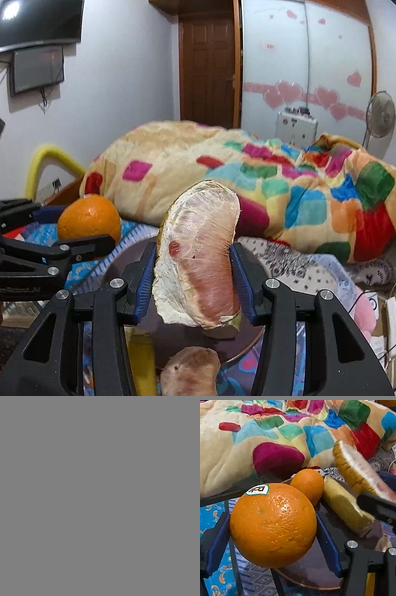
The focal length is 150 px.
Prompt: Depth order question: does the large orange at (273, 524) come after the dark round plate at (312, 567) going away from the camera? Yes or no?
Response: no

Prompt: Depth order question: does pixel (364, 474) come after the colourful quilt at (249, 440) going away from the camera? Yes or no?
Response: no

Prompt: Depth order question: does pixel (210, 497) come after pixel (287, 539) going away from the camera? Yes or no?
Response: yes

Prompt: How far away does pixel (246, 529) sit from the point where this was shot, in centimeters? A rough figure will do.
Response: about 9 cm

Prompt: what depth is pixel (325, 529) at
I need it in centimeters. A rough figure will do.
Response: about 10 cm

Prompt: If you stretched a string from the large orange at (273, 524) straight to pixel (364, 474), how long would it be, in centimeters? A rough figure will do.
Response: about 9 cm

